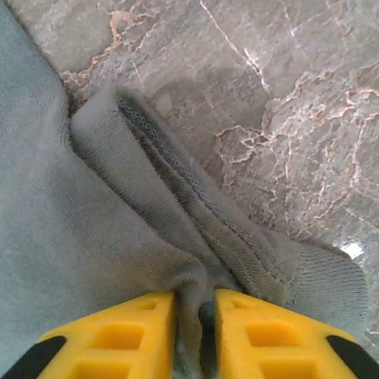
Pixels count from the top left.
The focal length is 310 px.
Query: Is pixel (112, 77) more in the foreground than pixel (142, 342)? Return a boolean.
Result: False
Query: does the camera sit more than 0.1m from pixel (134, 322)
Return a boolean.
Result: False
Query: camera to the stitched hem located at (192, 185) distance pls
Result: About 0.084m
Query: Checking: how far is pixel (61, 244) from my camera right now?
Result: About 0.084m
